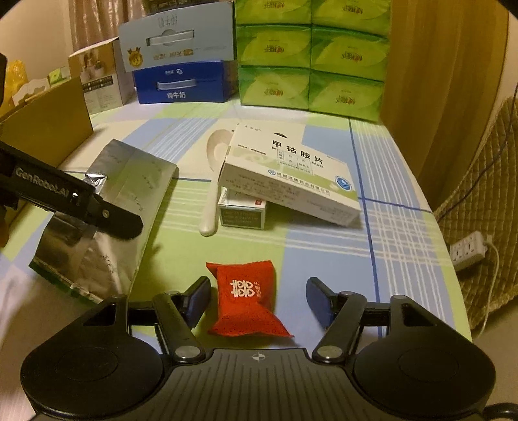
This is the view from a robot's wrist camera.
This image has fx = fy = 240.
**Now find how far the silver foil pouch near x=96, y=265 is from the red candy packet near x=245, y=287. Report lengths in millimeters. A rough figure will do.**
110 mm

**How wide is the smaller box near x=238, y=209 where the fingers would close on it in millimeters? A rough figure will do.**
39 mm

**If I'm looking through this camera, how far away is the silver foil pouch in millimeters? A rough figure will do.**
143 mm

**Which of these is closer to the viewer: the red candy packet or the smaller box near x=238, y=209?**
The red candy packet

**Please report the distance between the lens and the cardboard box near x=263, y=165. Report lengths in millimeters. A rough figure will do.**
183 mm

